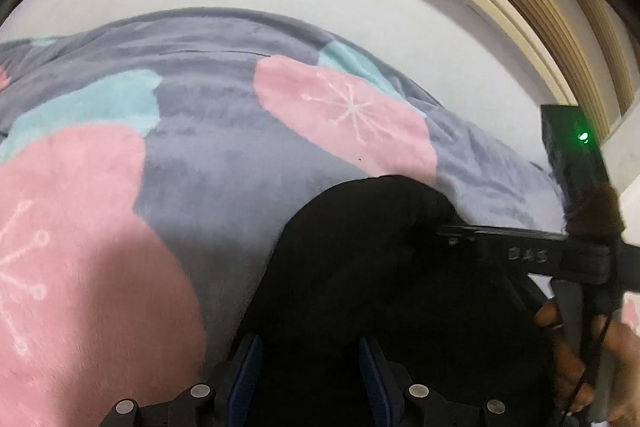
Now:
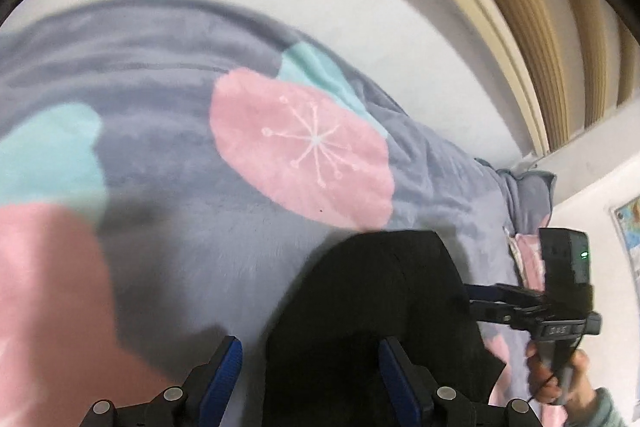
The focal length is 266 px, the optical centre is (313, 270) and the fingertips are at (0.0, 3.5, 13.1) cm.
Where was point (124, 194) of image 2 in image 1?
[174, 120]
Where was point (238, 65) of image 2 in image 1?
[279, 54]
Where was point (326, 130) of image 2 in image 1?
[362, 102]
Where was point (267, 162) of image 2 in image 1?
[305, 115]
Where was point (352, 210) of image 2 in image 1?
[394, 167]
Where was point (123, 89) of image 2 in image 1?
[180, 61]
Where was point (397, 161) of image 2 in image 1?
[439, 139]
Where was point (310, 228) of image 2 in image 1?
[345, 166]
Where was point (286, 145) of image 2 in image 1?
[324, 107]
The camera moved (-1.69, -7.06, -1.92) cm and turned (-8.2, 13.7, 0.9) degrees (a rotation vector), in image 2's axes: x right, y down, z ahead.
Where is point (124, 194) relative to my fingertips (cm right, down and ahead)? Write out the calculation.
In image 1: (174, 120)
Lens distortion: too large to triangulate
Depth ≈ 11.3 cm
Right of the camera ≈ -10.3 cm
Down from the camera ≈ -4.1 cm
Offset = (right, down, depth) - fingertips = (-10.3, -4.1, 11.3) - (0.0, 3.5, 13.1) = (-10.3, -7.6, -1.8) cm
Between the fingers? no
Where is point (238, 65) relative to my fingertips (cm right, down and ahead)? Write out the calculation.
In image 1: (279, 54)
Lens distortion: too large to triangulate
Depth ≈ 18.5 cm
Right of the camera ≈ -6.9 cm
Down from the camera ≈ -19.0 cm
Offset = (right, down, depth) - fingertips = (-6.9, -19.0, 18.5) - (0.0, 3.5, 13.1) = (-6.9, -22.5, 5.4) cm
Between the fingers? no
